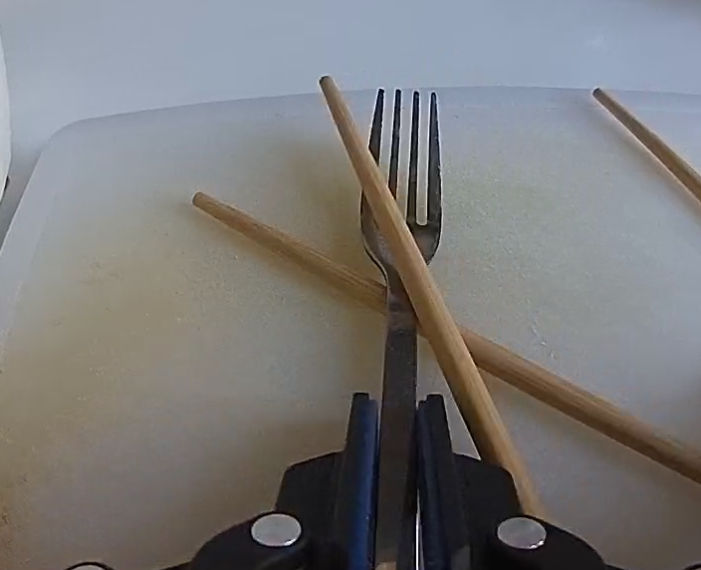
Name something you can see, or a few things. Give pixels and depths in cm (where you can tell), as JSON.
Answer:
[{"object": "white cutting board", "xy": [158, 393], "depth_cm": 14.0}, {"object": "metal fork", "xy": [428, 232]}]

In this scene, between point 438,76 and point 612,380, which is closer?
point 612,380

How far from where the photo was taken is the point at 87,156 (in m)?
0.198

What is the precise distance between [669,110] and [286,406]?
185mm

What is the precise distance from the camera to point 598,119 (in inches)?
8.06

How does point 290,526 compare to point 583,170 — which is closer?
point 290,526

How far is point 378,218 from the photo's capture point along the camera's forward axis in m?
0.156

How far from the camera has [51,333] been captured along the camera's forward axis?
151 millimetres

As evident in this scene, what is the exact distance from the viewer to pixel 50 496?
12.3 centimetres

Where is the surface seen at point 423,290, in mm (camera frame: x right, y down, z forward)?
(17, 1, 139)

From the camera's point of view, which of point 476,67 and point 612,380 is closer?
point 612,380

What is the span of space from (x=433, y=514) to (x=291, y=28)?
240mm

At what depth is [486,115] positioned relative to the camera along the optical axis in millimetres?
205

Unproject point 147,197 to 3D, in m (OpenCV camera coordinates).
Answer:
(-0.064, -0.027, 0.182)

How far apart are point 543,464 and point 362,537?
0.198 feet

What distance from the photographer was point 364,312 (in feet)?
0.504

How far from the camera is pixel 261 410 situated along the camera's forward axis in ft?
0.450

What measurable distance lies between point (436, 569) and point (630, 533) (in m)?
0.063
